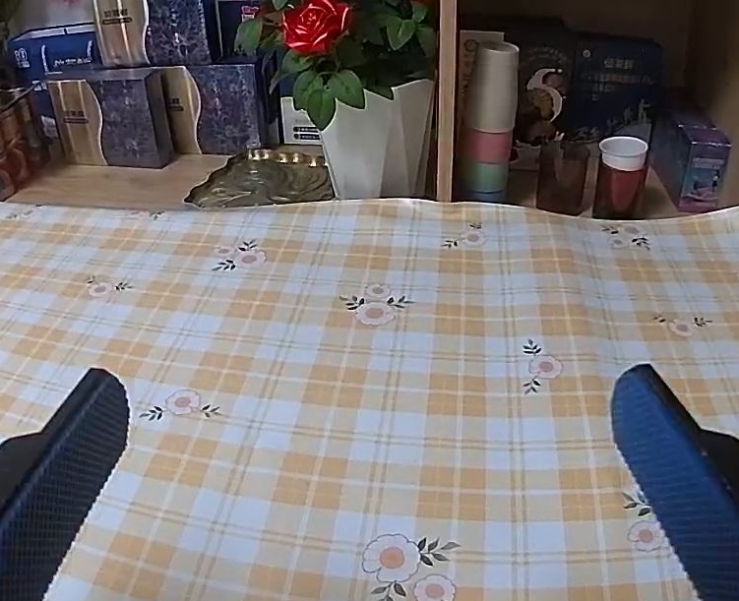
**Question:** In the actual world, the spot at pixel (583, 21) is how far from the spot at pixel (523, 281) (cm)?
**Answer:** 52.4 cm

**Question:** Estimate the distance that separates the desk at pixel (352, 364) and the spot at pixel (357, 536). Measure in cm.
**Answer:** 18.1 cm

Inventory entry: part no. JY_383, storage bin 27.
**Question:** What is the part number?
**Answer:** JY_383

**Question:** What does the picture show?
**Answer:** A gripper's two dark jaws are over a checked, flower-patterned cloth, with boxes, cups and a potted red flower on shelves behind it.

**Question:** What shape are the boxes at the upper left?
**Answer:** Rectangular

